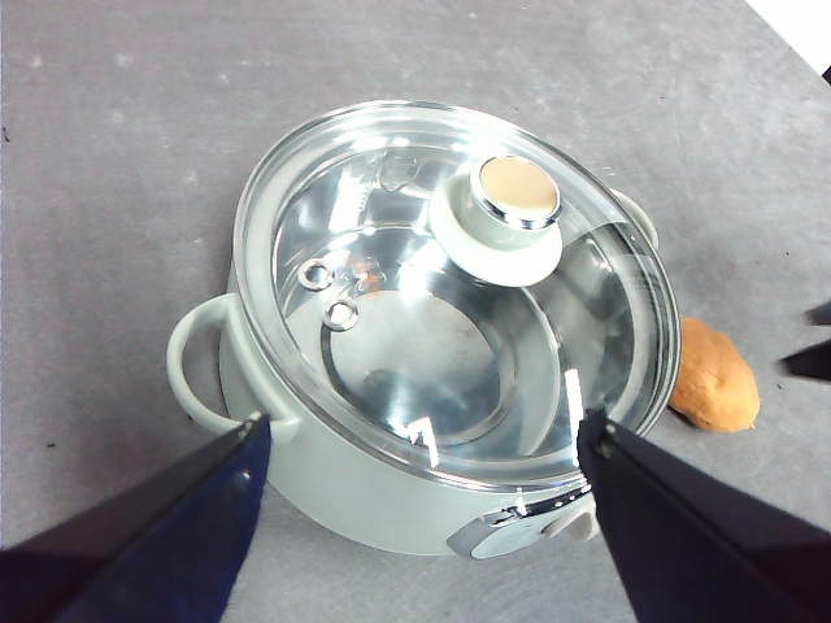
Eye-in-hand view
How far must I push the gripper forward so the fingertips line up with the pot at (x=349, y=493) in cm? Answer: 11.3
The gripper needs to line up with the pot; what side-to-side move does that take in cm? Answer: left by 3.5
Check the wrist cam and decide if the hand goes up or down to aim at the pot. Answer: down
